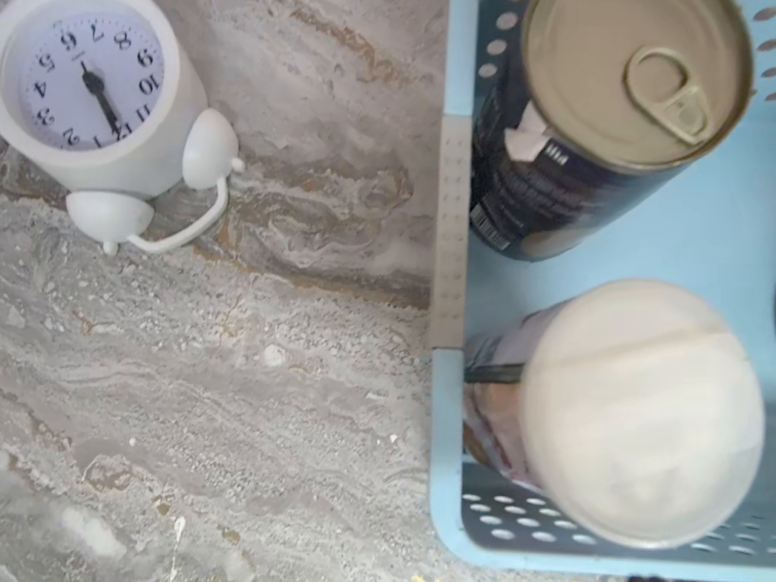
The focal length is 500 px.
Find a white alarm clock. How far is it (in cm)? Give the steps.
Position in the image: (89, 84)
Edge pixels: (43, 169), (184, 51)
Span in the image = sqrt((184 - 43)^2 + (169 - 51)^2) = 184 px
Physical span ≈ 7.6 cm
Depth = focal length * physical span / span in the image = 500 * 7.6 / 184 = 20.7 cm
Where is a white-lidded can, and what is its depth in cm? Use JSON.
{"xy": [613, 402], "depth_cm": 12.9}
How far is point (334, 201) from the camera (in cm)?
25.7
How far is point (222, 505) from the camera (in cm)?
23.7
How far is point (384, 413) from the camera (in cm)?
24.6
